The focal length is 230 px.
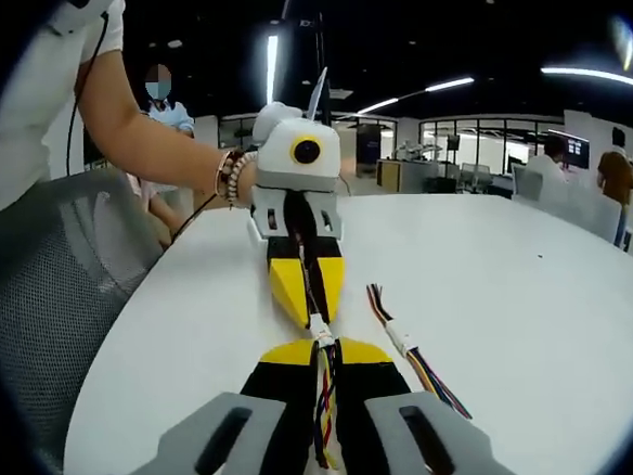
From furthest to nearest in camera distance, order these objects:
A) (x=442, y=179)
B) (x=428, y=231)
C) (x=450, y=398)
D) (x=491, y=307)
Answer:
(x=442, y=179), (x=428, y=231), (x=491, y=307), (x=450, y=398)

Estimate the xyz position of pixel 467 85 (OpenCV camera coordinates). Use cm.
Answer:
(317.5, -327.0, 326.2)

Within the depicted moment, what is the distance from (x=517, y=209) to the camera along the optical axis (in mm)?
575

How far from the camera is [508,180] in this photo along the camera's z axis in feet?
9.50

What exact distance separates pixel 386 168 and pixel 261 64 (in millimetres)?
3426

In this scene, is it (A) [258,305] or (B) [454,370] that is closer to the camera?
(B) [454,370]

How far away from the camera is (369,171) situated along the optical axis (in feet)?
18.85

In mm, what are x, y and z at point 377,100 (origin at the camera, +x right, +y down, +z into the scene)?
(1561, -3568, 5037)

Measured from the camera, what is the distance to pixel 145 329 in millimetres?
156

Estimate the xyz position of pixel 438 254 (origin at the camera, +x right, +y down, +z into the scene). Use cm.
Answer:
(17.0, 2.3, 28.9)

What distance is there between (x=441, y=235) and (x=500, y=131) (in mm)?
6039

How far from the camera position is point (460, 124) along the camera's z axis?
15.628 feet

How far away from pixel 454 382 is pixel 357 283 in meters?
0.14

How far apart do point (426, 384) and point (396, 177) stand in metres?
4.96

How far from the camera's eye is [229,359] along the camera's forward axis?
139mm

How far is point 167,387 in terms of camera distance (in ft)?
0.35

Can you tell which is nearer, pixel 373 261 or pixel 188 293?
pixel 188 293

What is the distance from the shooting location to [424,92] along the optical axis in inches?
165.44

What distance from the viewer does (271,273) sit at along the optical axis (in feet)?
0.51

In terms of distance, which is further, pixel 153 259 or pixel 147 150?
pixel 153 259

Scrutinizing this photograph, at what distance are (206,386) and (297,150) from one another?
19.2 centimetres

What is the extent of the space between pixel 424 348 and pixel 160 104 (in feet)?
5.34

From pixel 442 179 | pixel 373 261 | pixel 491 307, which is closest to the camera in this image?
pixel 491 307
